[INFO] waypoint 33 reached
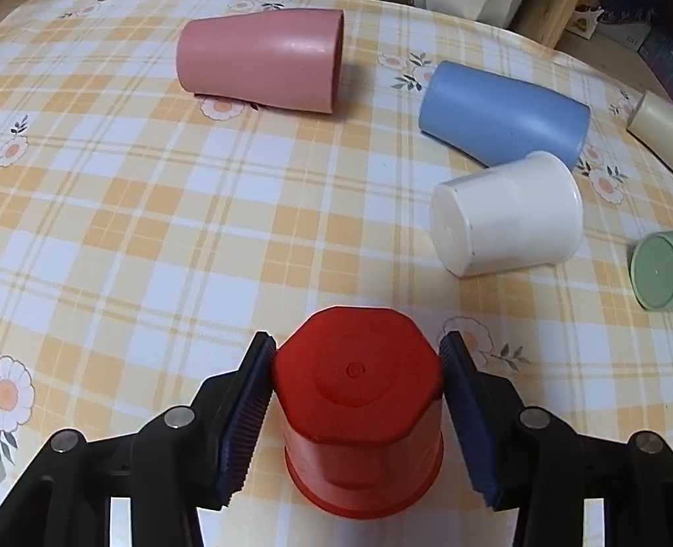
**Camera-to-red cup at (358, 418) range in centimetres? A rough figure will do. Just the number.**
10

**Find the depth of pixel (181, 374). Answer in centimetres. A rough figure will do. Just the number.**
17

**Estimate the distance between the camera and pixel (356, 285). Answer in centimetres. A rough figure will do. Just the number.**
21

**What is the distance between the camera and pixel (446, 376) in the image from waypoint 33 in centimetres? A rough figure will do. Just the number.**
11

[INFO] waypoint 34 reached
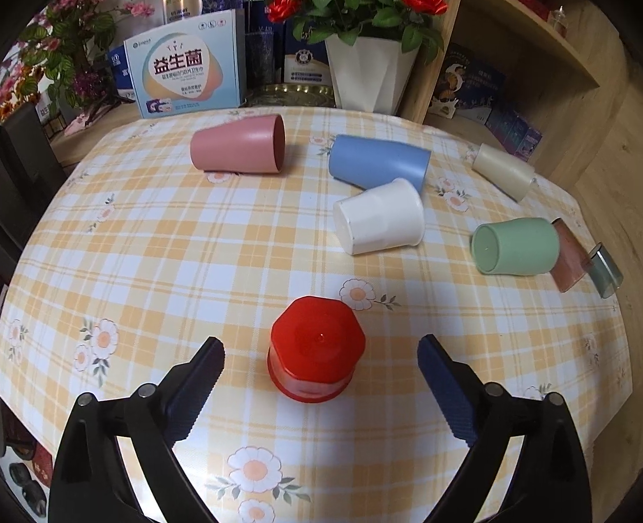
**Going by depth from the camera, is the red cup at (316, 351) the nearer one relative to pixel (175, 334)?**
yep

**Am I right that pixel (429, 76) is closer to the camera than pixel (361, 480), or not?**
nope

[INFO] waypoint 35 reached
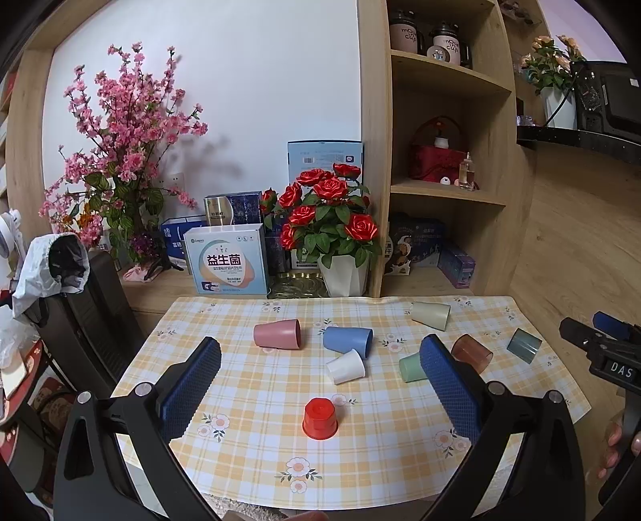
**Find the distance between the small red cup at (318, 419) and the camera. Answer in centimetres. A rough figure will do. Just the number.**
34

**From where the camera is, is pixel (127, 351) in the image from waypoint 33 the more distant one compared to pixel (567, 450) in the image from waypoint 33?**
yep

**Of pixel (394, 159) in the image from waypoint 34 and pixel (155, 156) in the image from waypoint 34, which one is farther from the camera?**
pixel (155, 156) in the image from waypoint 34

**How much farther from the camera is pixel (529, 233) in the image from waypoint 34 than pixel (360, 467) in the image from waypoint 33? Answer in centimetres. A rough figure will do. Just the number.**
10

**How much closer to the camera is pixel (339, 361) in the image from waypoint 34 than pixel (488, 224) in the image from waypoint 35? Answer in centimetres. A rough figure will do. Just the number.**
58

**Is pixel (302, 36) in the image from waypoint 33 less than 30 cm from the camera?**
yep

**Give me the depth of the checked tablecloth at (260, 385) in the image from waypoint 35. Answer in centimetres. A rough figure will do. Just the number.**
47

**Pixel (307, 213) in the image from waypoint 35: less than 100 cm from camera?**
yep

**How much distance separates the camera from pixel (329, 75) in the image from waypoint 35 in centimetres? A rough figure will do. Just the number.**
74

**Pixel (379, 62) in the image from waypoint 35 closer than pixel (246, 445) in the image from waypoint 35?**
nope

